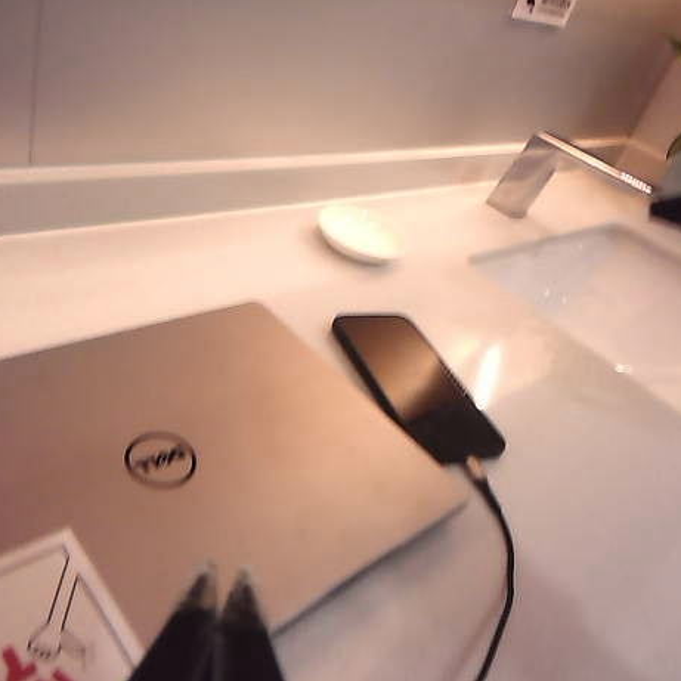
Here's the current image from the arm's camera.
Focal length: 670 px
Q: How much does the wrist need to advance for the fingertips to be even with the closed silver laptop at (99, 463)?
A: 21.9 centimetres.
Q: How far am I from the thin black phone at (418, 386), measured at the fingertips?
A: 44.1 centimetres.
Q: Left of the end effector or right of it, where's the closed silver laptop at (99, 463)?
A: Left.
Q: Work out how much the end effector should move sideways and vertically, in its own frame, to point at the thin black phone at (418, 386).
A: 10.8 centimetres right, 21.2 centimetres down.
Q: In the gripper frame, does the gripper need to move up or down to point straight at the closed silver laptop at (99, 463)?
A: Down.
